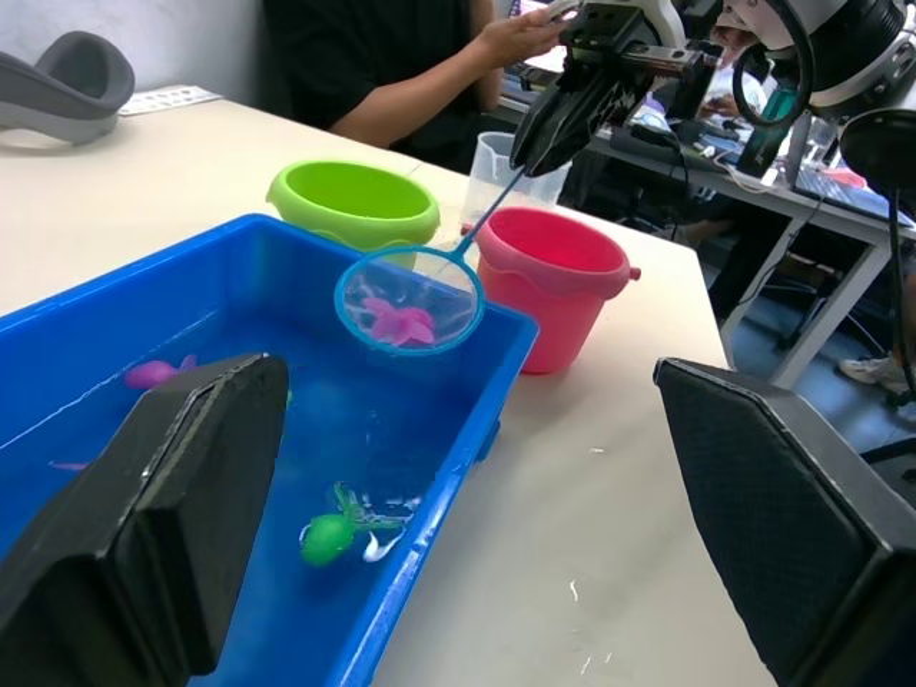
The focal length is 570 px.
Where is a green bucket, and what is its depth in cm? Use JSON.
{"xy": [377, 206], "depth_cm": 44.6}
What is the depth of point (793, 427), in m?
0.067
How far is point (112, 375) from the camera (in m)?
0.275
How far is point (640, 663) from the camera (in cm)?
25.5
